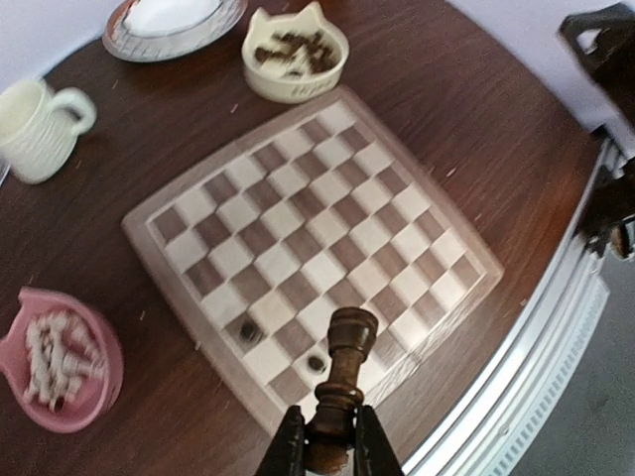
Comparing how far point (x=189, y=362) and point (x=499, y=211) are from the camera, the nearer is point (x=189, y=362).
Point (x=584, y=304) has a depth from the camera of 37.3 cm.
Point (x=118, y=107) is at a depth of 34.0 cm.
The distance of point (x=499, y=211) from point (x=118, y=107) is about 50.1 cm.
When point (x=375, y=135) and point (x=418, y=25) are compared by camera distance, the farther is point (x=418, y=25).
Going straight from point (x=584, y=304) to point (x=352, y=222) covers 36.1 cm.
